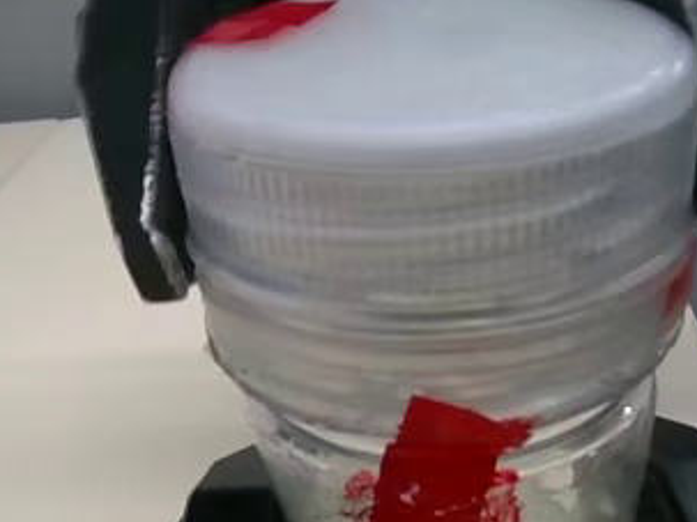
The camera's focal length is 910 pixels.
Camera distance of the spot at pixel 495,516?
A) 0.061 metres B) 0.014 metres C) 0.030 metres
A
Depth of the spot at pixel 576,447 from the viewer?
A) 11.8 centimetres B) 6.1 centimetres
B
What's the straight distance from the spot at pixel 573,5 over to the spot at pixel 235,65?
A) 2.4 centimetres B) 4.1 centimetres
A
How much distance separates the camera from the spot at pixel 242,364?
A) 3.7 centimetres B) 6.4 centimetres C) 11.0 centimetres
B
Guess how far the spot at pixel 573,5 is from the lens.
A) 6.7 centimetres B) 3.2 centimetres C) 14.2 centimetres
A
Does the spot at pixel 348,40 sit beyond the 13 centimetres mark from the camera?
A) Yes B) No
B
